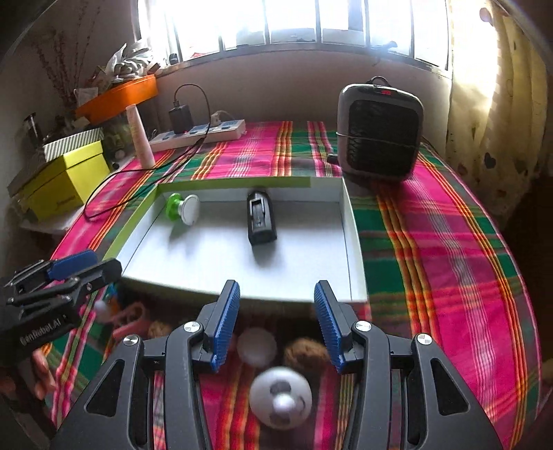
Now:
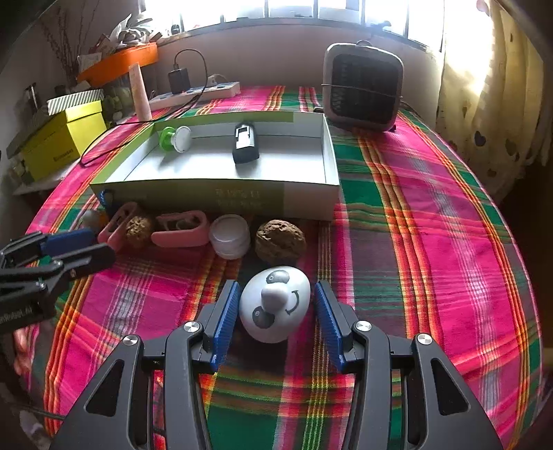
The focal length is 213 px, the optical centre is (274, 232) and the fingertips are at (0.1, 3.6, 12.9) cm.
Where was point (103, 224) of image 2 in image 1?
[114, 313]
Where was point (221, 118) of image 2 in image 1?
[230, 182]
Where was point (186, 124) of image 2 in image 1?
[194, 191]
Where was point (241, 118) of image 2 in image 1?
[253, 184]
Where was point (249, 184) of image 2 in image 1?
[274, 303]
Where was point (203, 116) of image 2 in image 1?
[211, 179]
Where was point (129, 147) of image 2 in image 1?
[134, 218]
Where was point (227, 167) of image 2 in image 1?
[243, 248]
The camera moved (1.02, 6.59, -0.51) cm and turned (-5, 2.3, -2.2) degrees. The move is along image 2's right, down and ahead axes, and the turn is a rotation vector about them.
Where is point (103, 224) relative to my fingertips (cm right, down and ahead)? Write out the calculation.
Match in image 1: (114, 313)
Lens distortion: too large to triangulate
Estimated depth ≈ 16.0 cm
Right of the camera ≈ -16.9 cm
Down from the camera ≈ -0.7 cm
Offset = (right, down, depth) − fingertips = (-16.9, -0.7, 16.0) − (0.1, 3.6, 12.9) = (-17.0, -4.3, 3.1) cm
Between the fingers? no
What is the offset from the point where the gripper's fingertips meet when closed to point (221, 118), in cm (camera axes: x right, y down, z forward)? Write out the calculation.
Match in image 1: (230, 182)
Lens distortion: too large to triangulate
Estimated depth ≈ 24.0 cm
Right of the camera ≈ -6.9 cm
Down from the camera ≈ -14.6 cm
Offset = (right, down, depth) − fingertips = (-6.9, -14.6, 24.0) − (0.1, 3.6, 12.9) = (-7.0, -18.2, 11.1) cm
Between the fingers? no
